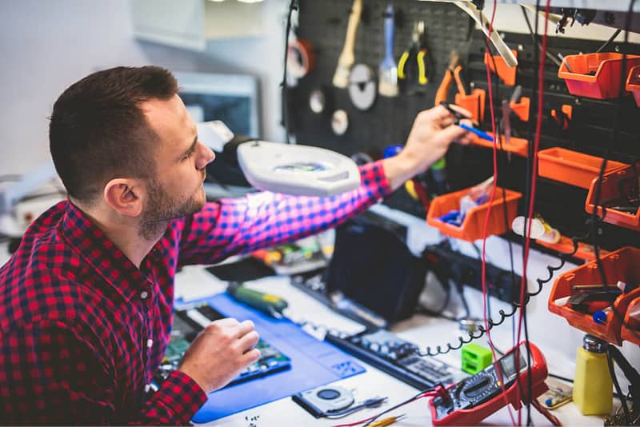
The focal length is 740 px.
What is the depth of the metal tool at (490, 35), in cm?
137.5
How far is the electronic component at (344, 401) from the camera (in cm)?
144.3
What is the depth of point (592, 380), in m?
1.394
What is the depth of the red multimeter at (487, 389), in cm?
134.8
